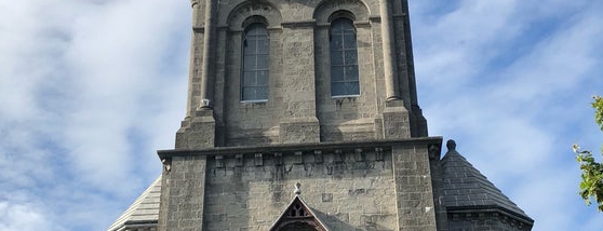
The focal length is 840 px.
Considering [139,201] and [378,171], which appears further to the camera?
[139,201]

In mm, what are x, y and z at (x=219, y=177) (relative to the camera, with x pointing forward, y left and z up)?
(26170, 2545, -1938)

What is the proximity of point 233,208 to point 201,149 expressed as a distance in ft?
7.33

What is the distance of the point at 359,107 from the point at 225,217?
587 cm

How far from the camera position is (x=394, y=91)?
27.4 meters

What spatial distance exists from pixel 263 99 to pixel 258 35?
9.66 feet

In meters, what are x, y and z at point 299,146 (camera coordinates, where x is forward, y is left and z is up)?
(26.11, 0.05, -0.96)

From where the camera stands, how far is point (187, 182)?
1023 inches

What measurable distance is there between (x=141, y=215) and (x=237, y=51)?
6.80m

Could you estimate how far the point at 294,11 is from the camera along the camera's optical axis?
30.0m

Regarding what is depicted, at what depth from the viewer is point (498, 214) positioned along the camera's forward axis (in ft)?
92.8

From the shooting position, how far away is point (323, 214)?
25.1 meters

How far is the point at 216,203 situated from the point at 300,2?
849 cm

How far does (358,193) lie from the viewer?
83.3ft

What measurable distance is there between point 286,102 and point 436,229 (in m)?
6.81

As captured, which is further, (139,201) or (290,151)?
(139,201)

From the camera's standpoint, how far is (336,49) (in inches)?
1160

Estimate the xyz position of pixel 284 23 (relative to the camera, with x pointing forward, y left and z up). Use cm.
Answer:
(2957, 59, 326)

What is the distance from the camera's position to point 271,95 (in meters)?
28.3

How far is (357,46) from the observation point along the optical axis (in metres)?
29.2
